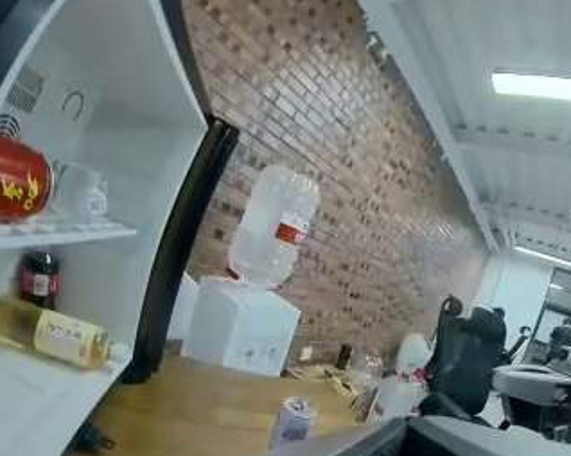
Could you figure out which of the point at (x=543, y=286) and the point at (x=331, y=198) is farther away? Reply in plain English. Checking the point at (x=543, y=286) against the point at (x=331, y=198), the farther from the camera turns out to be the point at (x=543, y=286).
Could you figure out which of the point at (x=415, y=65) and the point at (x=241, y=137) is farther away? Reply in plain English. Checking the point at (x=415, y=65) against the point at (x=241, y=137), the farther from the camera turns out to be the point at (x=415, y=65).
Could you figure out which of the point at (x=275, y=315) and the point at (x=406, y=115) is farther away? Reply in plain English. Checking the point at (x=275, y=315) against the point at (x=406, y=115), the farther from the camera turns out to be the point at (x=406, y=115).
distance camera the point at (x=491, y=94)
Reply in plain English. The estimated depth of the point at (x=491, y=94) from the camera is 184 cm.
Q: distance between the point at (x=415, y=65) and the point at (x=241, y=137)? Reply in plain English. The straight-line distance between the point at (x=415, y=65) and the point at (x=241, y=137) is 146 cm.
